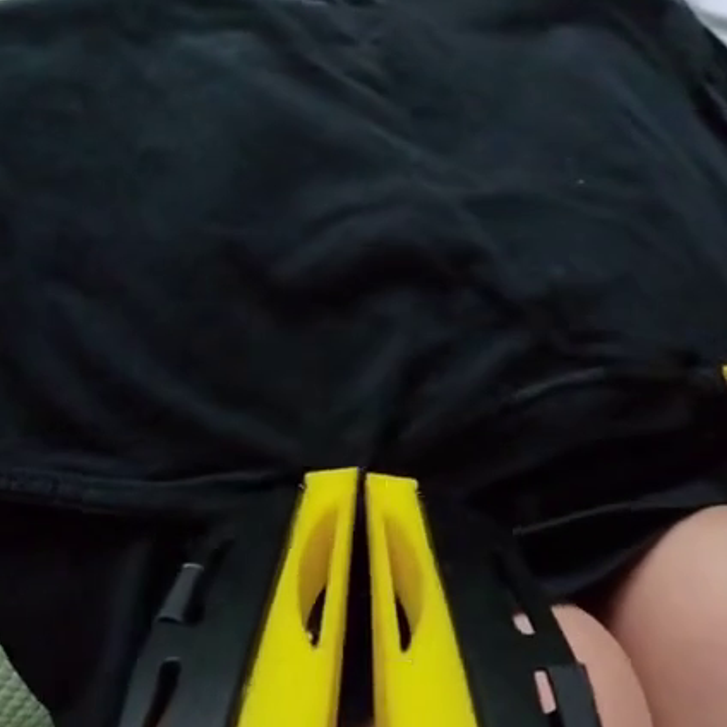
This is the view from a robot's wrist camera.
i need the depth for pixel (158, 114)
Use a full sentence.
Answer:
The estimated depth of pixel (158, 114) from the camera is 21 cm.
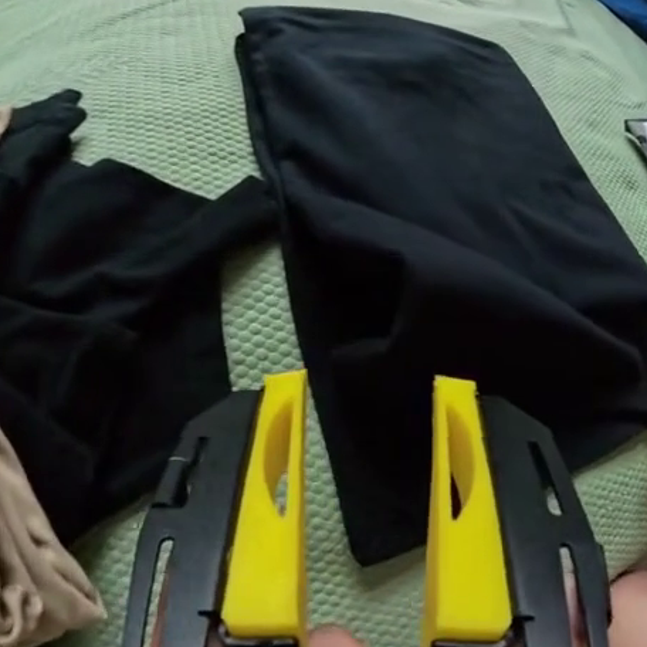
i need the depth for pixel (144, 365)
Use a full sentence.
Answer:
The estimated depth of pixel (144, 365) from the camera is 20 cm.
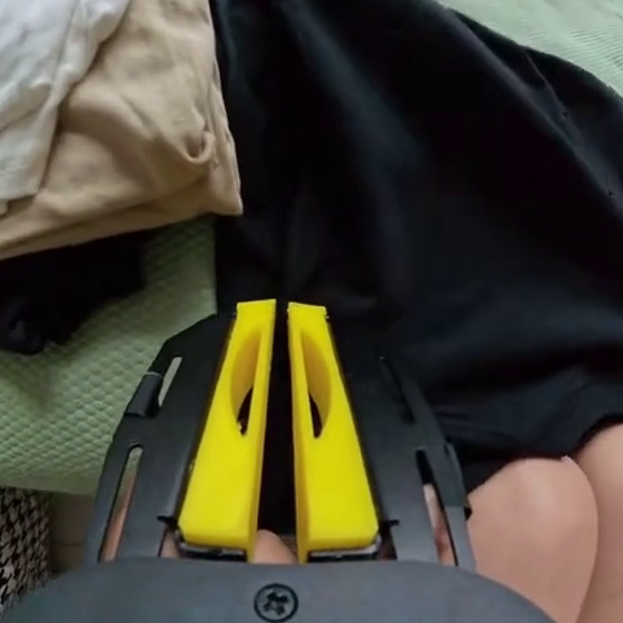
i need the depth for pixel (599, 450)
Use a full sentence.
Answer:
The estimated depth of pixel (599, 450) from the camera is 21 cm.
